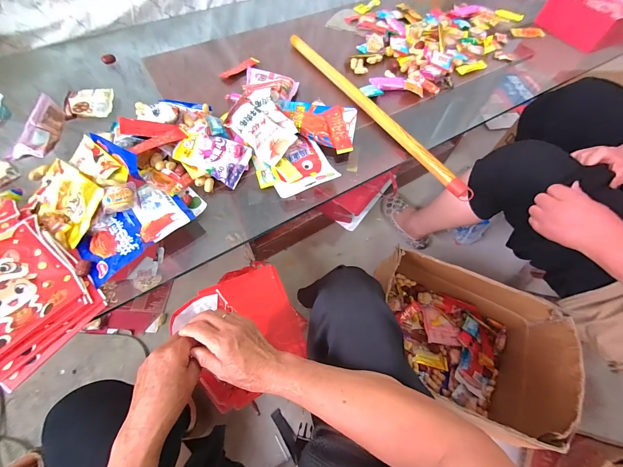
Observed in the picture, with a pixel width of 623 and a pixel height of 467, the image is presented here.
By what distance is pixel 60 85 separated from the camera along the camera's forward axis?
0.753m

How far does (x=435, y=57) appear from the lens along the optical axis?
2.206ft

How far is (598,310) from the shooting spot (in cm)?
51.7

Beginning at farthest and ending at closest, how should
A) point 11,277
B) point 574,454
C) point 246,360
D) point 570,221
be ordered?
point 574,454 > point 570,221 > point 11,277 > point 246,360

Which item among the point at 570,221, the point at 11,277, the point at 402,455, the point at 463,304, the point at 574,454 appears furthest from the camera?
the point at 463,304

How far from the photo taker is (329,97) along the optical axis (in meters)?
0.694

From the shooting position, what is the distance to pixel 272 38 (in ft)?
3.212

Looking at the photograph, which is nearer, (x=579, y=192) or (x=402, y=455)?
(x=402, y=455)

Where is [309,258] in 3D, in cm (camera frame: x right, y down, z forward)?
(-0.8, 8.9, 95.9)

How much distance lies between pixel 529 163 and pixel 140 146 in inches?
30.06

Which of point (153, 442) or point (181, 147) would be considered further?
point (181, 147)

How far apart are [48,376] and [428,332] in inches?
43.44

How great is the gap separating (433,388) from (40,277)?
880mm

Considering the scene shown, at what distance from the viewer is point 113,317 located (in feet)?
2.731

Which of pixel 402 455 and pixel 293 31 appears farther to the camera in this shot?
pixel 293 31

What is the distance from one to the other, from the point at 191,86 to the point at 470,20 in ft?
3.032

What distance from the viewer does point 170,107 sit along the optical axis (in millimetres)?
500

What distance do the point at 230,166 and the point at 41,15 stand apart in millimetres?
704

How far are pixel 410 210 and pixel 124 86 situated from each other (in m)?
1.035

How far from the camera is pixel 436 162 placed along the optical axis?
50.8cm

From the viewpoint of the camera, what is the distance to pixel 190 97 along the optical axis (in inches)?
36.72

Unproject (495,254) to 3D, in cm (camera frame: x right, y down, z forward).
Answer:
(65.7, 7.5, 93.7)

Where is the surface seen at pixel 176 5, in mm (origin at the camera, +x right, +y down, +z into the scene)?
(-396, -668, 770)
